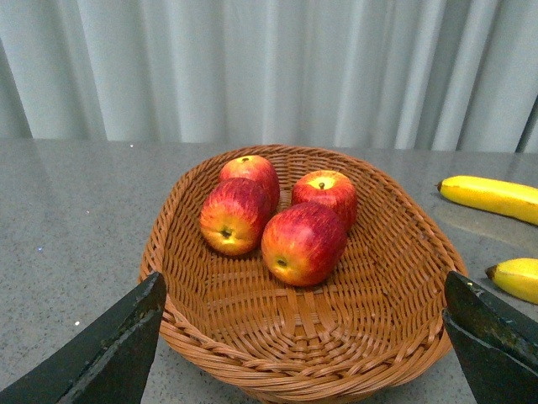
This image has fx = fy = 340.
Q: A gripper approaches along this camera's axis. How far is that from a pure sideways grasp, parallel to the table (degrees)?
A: 29 deg
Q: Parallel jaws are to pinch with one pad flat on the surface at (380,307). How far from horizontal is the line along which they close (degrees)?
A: 88 deg
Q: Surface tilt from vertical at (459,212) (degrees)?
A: 90 deg
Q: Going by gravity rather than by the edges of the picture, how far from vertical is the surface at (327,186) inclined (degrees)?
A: 82 deg
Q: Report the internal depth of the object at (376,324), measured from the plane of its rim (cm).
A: 6 cm
